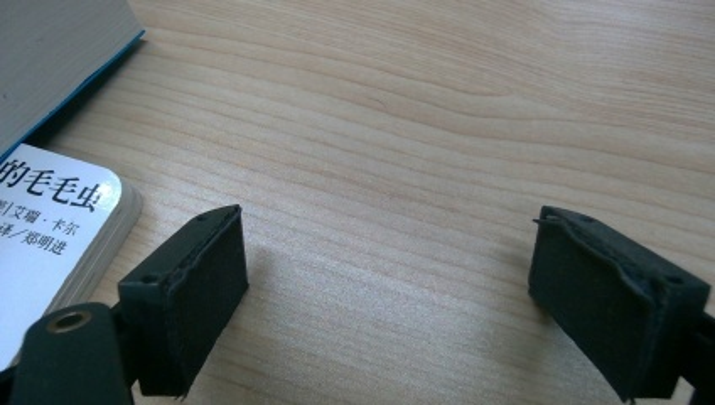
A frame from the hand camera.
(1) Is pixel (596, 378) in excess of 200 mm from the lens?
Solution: no
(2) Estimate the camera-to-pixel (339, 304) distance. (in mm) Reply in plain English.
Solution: 99 mm from the camera.
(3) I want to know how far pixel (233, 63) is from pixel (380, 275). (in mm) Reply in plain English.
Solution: I'd say 96 mm.
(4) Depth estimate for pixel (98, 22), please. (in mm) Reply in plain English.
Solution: About 121 mm from the camera.
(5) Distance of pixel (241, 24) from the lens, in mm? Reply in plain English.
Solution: 146 mm, roughly.
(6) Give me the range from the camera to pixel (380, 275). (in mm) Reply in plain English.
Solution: Looks like 102 mm.
